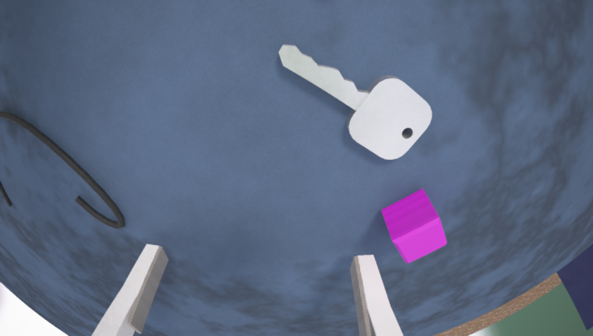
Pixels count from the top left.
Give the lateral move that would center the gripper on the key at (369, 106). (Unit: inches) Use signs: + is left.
-1.6
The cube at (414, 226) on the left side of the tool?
No.
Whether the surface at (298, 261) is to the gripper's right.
Yes.
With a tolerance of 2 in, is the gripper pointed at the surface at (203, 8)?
No.
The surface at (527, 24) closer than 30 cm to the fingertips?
Yes.
